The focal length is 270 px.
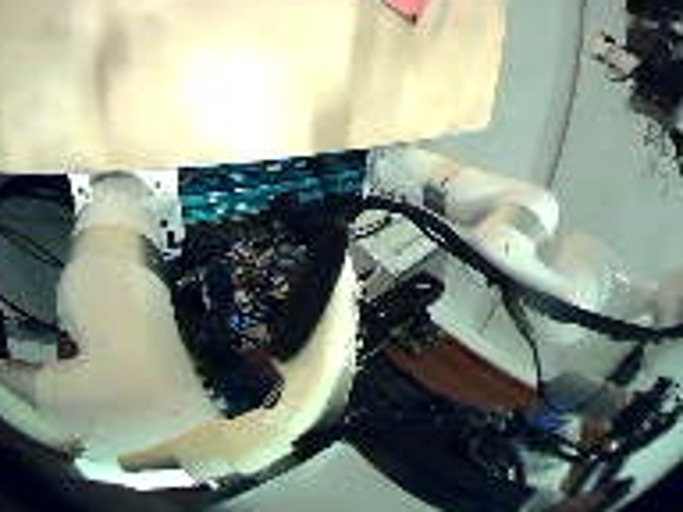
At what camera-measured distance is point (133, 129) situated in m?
0.212

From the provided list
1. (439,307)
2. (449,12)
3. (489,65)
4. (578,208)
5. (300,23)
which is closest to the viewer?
(300,23)

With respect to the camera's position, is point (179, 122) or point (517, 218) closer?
point (179, 122)

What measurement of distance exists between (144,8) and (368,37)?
28.4 centimetres

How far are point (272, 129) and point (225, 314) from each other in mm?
427

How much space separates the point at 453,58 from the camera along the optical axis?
0.396 m

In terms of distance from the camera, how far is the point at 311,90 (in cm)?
28.7

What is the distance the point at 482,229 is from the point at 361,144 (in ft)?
0.701

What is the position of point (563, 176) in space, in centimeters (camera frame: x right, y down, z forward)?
(87.8, -19.9, 87.3)

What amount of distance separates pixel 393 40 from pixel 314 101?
161mm

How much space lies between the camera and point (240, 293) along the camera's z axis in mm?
558

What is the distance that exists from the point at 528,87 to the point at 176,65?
46.60 inches

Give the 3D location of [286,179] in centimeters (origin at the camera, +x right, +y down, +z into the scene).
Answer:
(-8.6, -11.2, 40.9)

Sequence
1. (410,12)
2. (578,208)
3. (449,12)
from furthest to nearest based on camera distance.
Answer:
(578,208), (449,12), (410,12)

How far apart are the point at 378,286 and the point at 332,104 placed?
3.346 ft

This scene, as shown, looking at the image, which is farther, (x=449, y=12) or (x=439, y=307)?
(x=439, y=307)

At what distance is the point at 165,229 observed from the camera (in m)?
0.337

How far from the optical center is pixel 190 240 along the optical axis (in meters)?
0.384

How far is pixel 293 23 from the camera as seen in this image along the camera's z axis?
0.215 m

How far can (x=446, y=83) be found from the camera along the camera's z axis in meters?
0.425

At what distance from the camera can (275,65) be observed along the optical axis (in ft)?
0.793

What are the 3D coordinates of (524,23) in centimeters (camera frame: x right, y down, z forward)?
(76.1, -79.1, 63.7)
